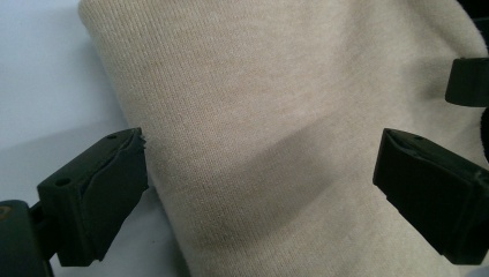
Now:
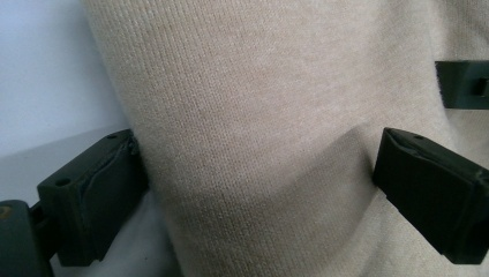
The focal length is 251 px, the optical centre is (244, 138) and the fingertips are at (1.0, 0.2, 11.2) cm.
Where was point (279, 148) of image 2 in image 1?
[246, 149]
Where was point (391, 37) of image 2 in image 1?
[354, 48]
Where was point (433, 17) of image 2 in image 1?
[398, 24]
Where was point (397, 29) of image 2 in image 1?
[359, 40]
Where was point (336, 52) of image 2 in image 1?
[301, 66]
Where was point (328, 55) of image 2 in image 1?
[293, 70]
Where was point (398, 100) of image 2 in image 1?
[360, 103]
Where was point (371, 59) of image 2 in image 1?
[337, 68]
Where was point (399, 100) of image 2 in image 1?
[361, 102]
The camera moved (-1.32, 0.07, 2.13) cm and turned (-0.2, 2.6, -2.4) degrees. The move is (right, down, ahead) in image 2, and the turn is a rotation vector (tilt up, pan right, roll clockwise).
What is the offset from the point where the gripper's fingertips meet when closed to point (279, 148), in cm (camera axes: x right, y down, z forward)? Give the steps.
Same point in image 1: (246, 149)
Lens distortion: small
With the camera's turn undone = (246, 149) rotated by (0.2, -2.6, 2.4) degrees = (234, 148)
Parallax in x = 234 − 279 = -45 px
Pixels from centre = 234 − 244 = -10 px
Depth = (focal length × move right − pixels from centre × move ahead) ÷ parallax = (251 × (-1.32) − (-10) × 2.13) ÷ (-45) = (-331.32 − (-21.3)) ÷ (-45) = -310.02 ÷ (-45) = 6.9 cm
Right of the camera = (x − centre x) × depth ÷ focal length = (279 − 244) × 6.9 ÷ 251 = 1.0 cm
Down from the camera = (y − centre y) × depth ÷ focal length = (148 − 138) × 6.9 ÷ 251 = 0.3 cm
From the fingertips = (right, down, depth) − fingertips = (1.0, 0.3, 6.9) − (1.0, 0.2, 11.2) = (0.0, 0.1, -4.3) cm
Between the fingers? maybe
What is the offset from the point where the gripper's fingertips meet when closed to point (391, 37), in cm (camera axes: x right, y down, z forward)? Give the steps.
Same point in image 1: (354, 48)
Lens distortion: small
With the camera's turn undone = (354, 48) rotated by (0.2, -2.6, 2.4) degrees = (344, 53)
Parallax in x = 344 − 391 = -47 px
Pixels from centre = 344 − 244 = 100 px
Depth = (focal length × move right − pixels from centre × move ahead) ÷ parallax = (251 × (-1.32) − 100 × 2.13) ÷ (-47) = (-331.32 − 213) ÷ (-47) = -544.32 ÷ (-47) = 11.6 cm
Right of the camera = (x − centre x) × depth ÷ focal length = (391 − 244) × 11.6 ÷ 251 = 6.8 cm
Down from the camera = (y − centre y) × depth ÷ focal length = (37 − 138) × 11.6 ÷ 251 = -4.7 cm
From the fingertips = (right, down, depth) − fingertips = (6.8, -4.7, 11.6) − (1.0, 0.2, 11.2) = (5.8, -4.9, 0.4) cm
Between the fingers? no
